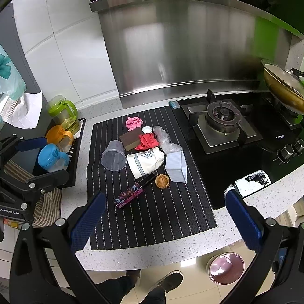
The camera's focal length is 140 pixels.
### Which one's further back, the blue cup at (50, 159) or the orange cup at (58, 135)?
The orange cup is the farther one.

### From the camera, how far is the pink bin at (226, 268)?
Estimated at 61.9 centimetres.

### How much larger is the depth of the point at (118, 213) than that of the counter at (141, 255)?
Approximately 6.4 centimetres.

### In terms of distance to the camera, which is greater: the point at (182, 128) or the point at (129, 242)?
That would be the point at (182, 128).

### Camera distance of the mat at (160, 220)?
It's roughly 29.9 centimetres from the lens.

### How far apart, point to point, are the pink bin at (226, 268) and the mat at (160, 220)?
I get 83.5 centimetres.

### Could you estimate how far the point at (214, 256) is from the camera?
Maybe 70.5 centimetres.

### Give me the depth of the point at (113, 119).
It's 52.9 centimetres away.

